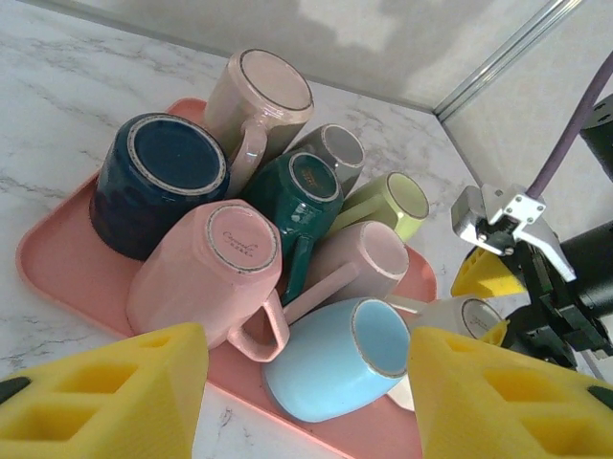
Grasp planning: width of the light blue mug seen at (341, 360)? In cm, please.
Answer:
7.2 cm
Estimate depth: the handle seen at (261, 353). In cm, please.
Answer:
28.9 cm
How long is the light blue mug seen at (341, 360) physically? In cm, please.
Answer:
11.9 cm
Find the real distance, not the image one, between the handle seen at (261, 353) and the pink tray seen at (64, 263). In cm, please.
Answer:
15.7 cm
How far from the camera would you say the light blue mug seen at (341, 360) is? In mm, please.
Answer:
246 mm
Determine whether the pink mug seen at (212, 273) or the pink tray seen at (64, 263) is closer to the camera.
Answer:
the pink mug
